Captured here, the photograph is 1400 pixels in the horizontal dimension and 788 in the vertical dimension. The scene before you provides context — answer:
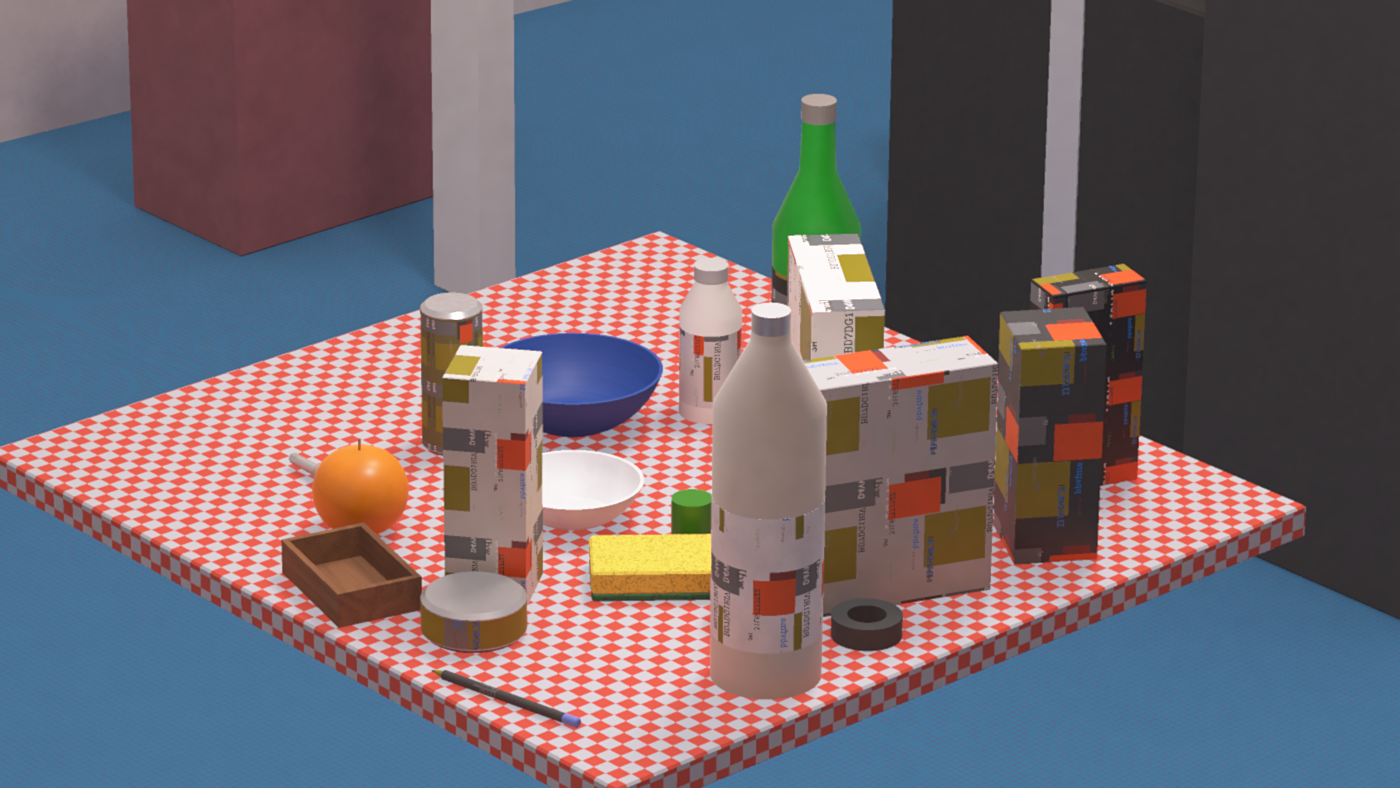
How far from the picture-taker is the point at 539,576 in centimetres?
427.6

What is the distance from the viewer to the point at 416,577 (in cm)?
421.3

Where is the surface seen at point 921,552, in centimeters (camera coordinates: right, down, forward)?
(17.9, 12.8, 423.1)

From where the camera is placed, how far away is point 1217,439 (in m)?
6.131

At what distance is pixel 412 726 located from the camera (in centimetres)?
572.7

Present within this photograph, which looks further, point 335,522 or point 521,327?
point 521,327

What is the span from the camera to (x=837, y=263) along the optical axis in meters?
4.398

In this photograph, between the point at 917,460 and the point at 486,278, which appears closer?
the point at 917,460

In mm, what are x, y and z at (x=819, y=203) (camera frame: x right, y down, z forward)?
(102, -162, 4462)

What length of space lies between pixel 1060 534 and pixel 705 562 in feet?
0.979

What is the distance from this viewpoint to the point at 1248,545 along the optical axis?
172.79 inches

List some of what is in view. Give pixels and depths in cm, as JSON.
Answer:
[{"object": "cylinder", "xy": [691, 512], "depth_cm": 431.2}, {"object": "box", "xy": [908, 471], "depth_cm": 419.7}]

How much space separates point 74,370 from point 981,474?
2.598 metres

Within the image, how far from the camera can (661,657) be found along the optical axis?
13.624 ft

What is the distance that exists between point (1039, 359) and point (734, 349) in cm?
39.5

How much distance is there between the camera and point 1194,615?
236.09 inches

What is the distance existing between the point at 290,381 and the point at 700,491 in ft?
1.594

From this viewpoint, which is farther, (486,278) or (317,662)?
(486,278)
